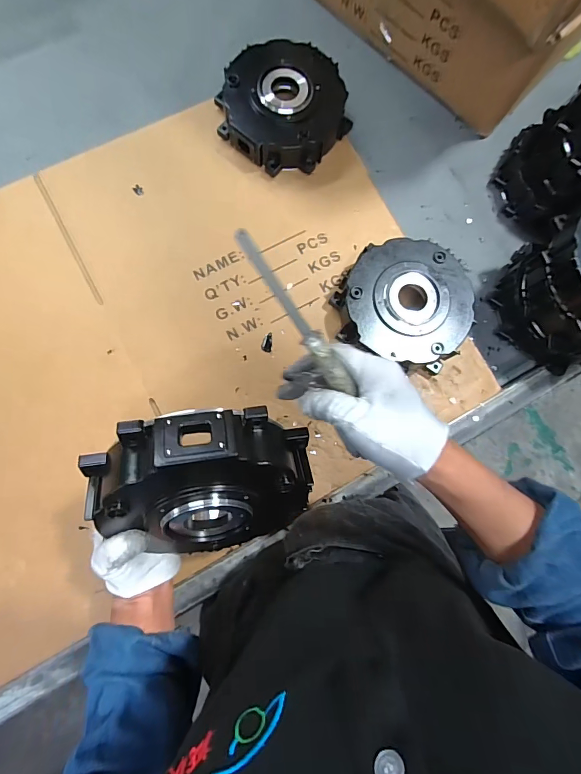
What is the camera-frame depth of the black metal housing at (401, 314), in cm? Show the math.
Opposite edges: (329, 302), (475, 302)
Actual size across the line of sight: about 19.8 cm
Apparent size = 475 - 329 = 146 px
Focal length: about 390 px
Distance from the camera = focal length * actual size / apparent size = 390 * 19.8 / 146 = 52.9 cm
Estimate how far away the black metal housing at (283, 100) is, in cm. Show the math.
Opposite edges: (214, 99), (347, 99)
Actual size across the line of sight: about 19.2 cm
Apparent size = 347 - 214 = 133 px
Distance from the camera = focal length * actual size / apparent size = 390 * 19.2 / 133 = 56.3 cm
